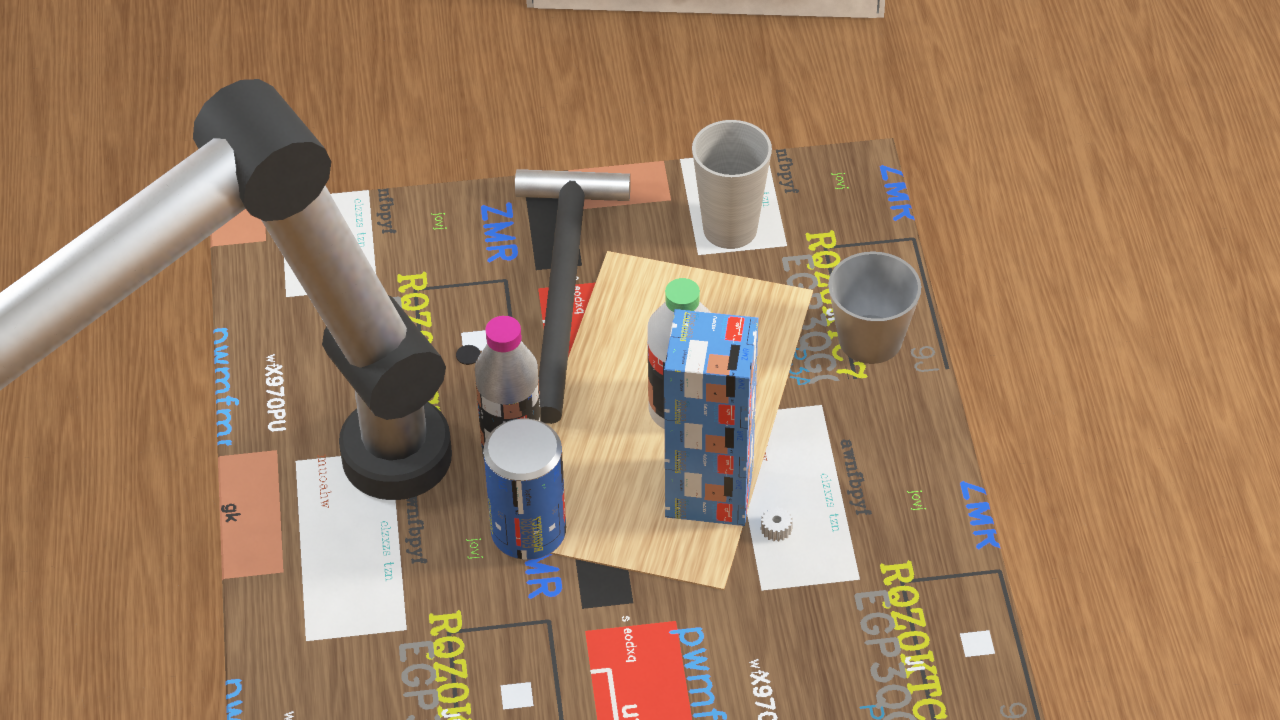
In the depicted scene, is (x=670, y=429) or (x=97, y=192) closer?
(x=670, y=429)

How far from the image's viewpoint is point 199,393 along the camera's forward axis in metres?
3.548

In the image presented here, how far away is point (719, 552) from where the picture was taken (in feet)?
7.756

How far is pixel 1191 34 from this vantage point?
155.88 inches

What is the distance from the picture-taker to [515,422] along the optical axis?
2.303 meters

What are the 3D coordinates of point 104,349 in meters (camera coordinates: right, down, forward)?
(-0.709, -0.014, 3.598)

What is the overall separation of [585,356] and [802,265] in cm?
23.3

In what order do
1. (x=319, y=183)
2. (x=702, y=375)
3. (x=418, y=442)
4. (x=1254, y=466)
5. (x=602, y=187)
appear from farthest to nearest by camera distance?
(x=1254, y=466) > (x=602, y=187) > (x=418, y=442) > (x=702, y=375) > (x=319, y=183)

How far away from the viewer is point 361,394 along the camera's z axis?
2298mm

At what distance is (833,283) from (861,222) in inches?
6.26

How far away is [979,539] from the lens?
2.372m

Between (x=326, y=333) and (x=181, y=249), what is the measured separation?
0.310 meters

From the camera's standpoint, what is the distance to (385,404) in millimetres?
2303

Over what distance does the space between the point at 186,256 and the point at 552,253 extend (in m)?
1.253

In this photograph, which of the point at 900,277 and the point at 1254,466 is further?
the point at 1254,466

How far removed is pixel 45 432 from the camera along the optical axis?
3510 mm

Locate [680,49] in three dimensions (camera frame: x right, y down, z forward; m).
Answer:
(0.059, -0.451, 3.951)
